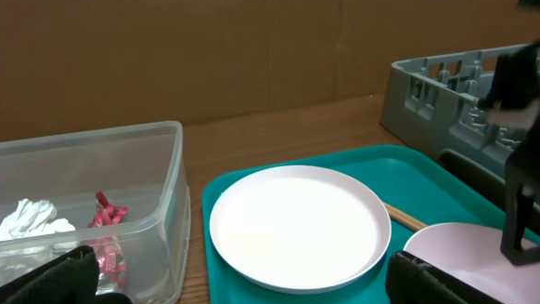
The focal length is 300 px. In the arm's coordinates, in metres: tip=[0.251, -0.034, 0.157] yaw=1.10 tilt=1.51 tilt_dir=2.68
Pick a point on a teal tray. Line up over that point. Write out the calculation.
Teal tray: at (408, 181)
Going straight down, the gripper lands: below the image
Error right in the image ≈ 0.196 m
Error up in the image ≈ 0.251 m
Image right, in the arm's axes = (cos(yaw), sin(yaw)) = (cos(1.10), sin(1.10)) = (0.454, 0.891)
Image up, in the arm's axes = (-sin(yaw), cos(yaw)) = (-0.891, 0.454)
Move = error right × image right + error up × image up = 0.196 × (0.454, 0.891) + 0.251 × (-0.891, 0.454) = (-0.135, 0.289) m
New position = tip + move = (0.251, -0.034) + (-0.135, 0.289) = (0.116, 0.255) m
Length of the move = √((-0.135)² + 0.289²) = 0.319 m
Lined up to begin with (within 0.02 m)? 0.319 ≥ 0.02, so no
